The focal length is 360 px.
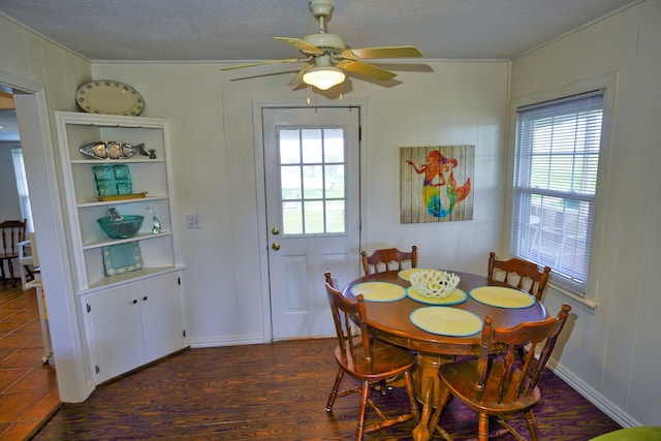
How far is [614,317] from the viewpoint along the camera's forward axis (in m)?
2.15

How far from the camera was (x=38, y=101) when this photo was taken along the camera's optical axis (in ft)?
7.04

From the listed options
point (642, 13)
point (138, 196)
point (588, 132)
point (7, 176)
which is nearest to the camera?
point (642, 13)

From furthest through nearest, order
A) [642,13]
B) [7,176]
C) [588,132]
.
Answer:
[7,176]
[588,132]
[642,13]

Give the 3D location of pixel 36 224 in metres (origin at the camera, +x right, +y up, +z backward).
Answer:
(-1.82, -0.03, -2.23)

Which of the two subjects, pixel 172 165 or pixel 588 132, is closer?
pixel 588 132

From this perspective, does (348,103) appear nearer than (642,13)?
No

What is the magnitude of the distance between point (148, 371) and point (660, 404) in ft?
10.7

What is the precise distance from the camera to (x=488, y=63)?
300cm

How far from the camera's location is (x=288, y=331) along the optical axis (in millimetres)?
3229

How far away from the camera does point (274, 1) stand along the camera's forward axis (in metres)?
1.78

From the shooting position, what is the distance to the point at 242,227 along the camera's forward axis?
304 centimetres

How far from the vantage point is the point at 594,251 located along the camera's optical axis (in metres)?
2.26

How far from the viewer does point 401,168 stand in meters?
3.07

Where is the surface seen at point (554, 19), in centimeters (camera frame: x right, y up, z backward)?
(133, 120, -213)

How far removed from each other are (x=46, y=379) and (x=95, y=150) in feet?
5.78

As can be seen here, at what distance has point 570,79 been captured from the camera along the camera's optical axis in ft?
7.86

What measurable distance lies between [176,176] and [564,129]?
293 centimetres

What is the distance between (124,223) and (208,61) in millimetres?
1405

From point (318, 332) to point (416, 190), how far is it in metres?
1.54

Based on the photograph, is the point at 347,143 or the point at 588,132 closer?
the point at 588,132

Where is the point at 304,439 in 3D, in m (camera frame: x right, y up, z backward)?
(-0.15, -1.25, -2.05)

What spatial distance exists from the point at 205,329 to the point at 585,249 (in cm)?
297
